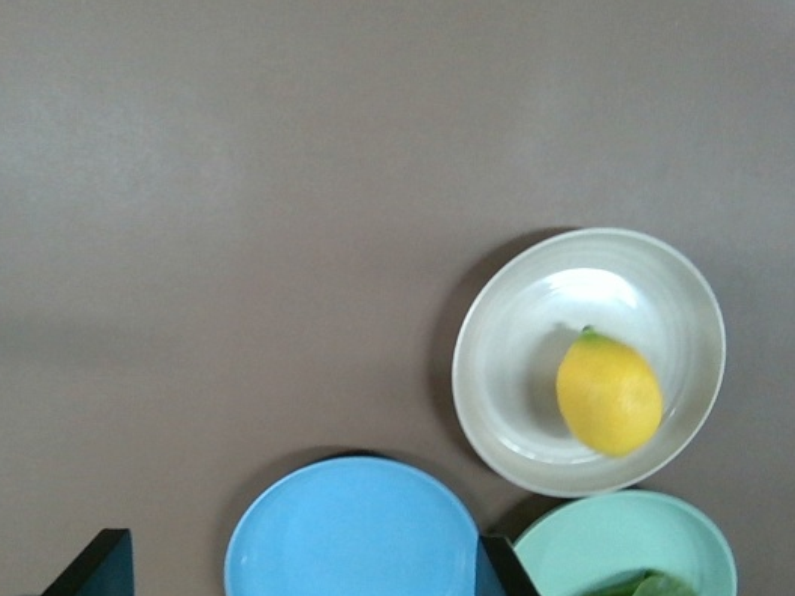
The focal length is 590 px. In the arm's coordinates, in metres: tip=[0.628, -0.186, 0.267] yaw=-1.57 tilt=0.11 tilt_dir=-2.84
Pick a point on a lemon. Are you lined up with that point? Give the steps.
Lemon: pixel (607, 395)
Where the gripper would land: (315, 355)
Offset right in the image ≈ 0.191 m
Offset up in the image ≈ -0.019 m
Image right, in the arm's axes = (cos(yaw), sin(yaw)) = (cos(-1.57), sin(-1.57)) = (0.001, -1.000)
Image up, in the arm's axes = (-sin(yaw), cos(yaw)) = (1.000, 0.001)
Move = offset right × image right + offset up × image up = 0.191 × (0.001, -1.000) + (-0.019) × (1.000, 0.001) = (-0.019, -0.191) m
Goal = tip + move = (0.628, -0.186) + (-0.019, -0.191) = (0.609, -0.377) m
Length of the move = √((-0.019)² + (-0.191)²) = 0.192 m
Lined up (within 0.02 m)? 0.192 ≥ 0.02, so no
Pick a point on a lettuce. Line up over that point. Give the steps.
Lettuce: pixel (636, 595)
Where the gripper would land: (315, 355)
Offset right in the image ≈ 0.251 m
Offset up in the image ≈ -0.201 m
Image right, in the arm's axes = (cos(yaw), sin(yaw)) = (cos(-1.57), sin(-1.57)) = (0.001, -1.000)
Image up, in the arm's axes = (-sin(yaw), cos(yaw)) = (1.000, 0.001)
Move = offset right × image right + offset up × image up = 0.251 × (0.001, -1.000) + (-0.201) × (1.000, 0.001) = (-0.201, -0.251) m
Goal = tip + move = (0.628, -0.186) + (-0.201, -0.251) = (0.427, -0.437) m
Length of the move = √((-0.201)² + (-0.251)²) = 0.322 m
Already lined up (within 0.02 m)? 0.322 ≥ 0.02, so no
